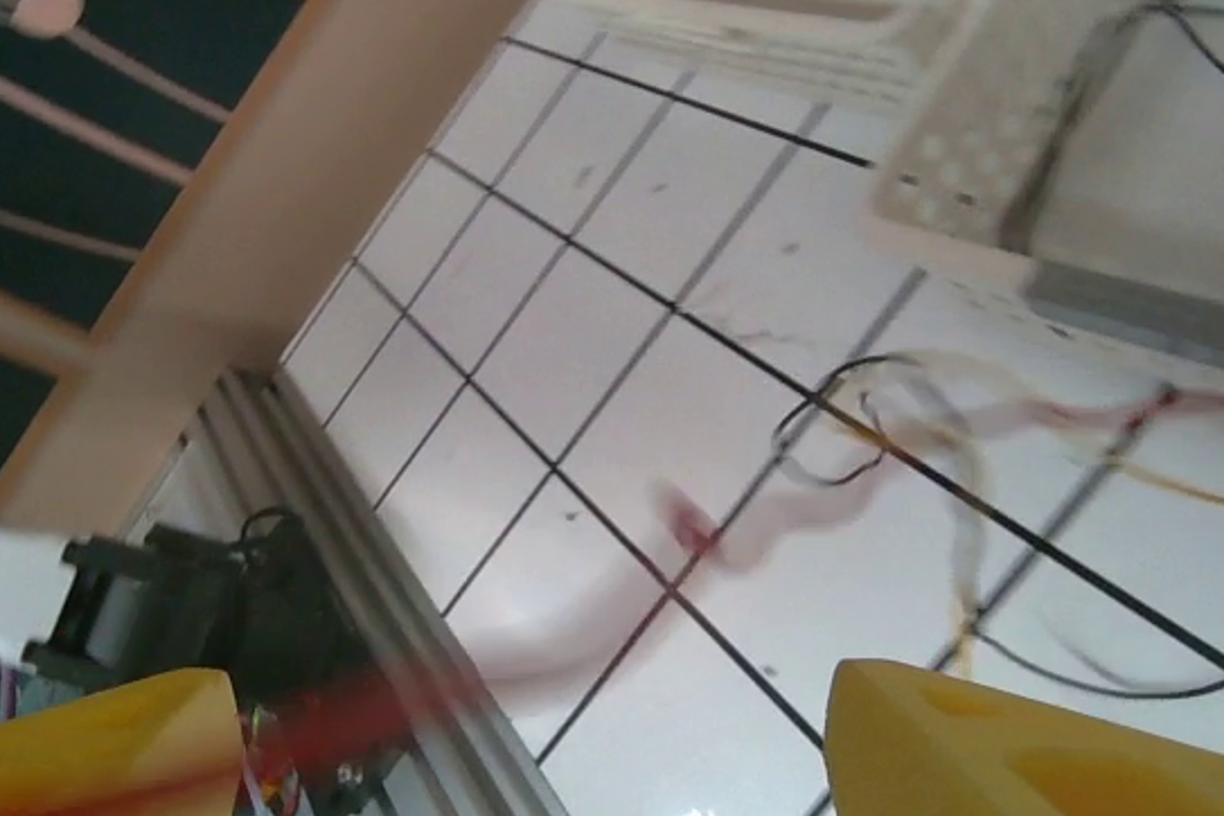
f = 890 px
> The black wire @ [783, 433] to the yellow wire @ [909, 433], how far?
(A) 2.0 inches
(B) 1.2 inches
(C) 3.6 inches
A
